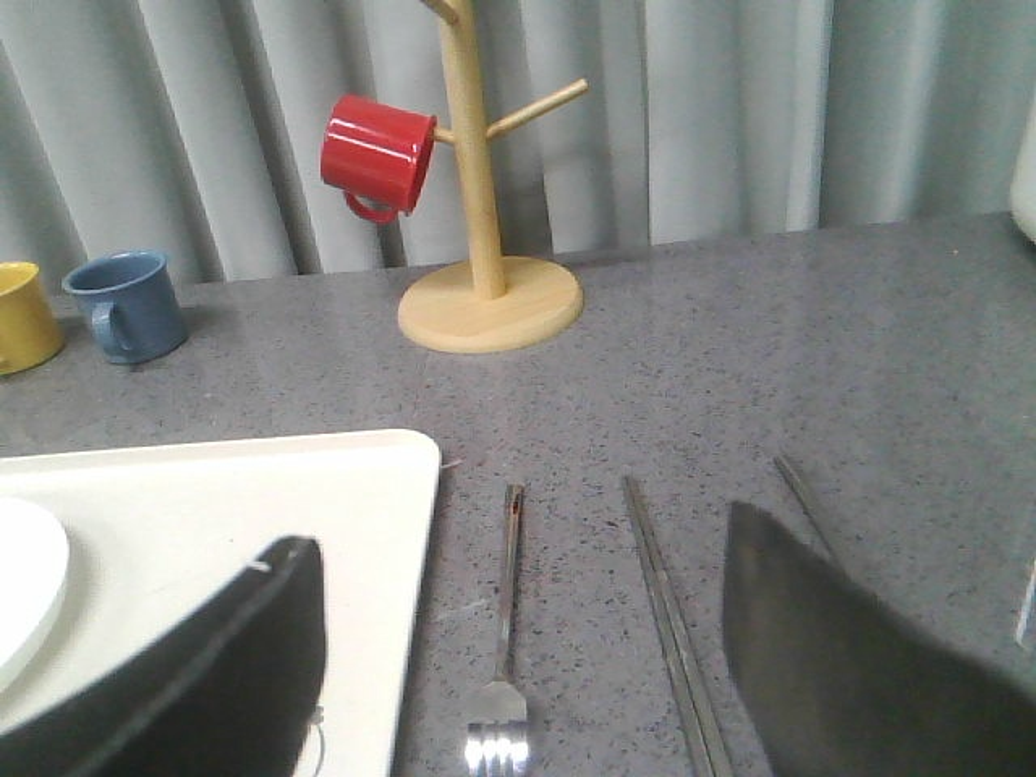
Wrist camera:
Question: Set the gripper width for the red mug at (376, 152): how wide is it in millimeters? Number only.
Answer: 71

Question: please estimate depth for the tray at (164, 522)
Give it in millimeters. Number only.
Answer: 453

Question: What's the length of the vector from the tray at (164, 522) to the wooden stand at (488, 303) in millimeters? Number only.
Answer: 283

